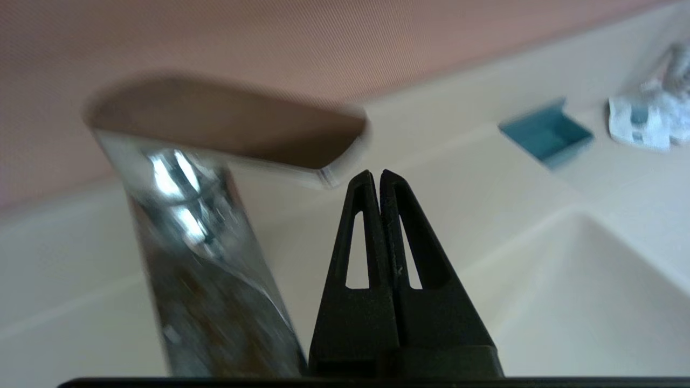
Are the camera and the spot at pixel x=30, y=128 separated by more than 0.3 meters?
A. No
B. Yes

A.

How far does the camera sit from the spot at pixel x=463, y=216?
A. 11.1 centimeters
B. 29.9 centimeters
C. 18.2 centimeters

B.

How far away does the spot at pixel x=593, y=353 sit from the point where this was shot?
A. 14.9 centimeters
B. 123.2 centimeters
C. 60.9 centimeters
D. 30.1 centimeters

D.

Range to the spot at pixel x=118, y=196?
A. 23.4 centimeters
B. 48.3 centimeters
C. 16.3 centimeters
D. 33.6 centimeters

A.

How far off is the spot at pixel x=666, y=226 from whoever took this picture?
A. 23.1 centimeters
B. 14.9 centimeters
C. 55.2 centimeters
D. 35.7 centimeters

D.

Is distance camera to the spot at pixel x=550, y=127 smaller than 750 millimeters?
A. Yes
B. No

A.

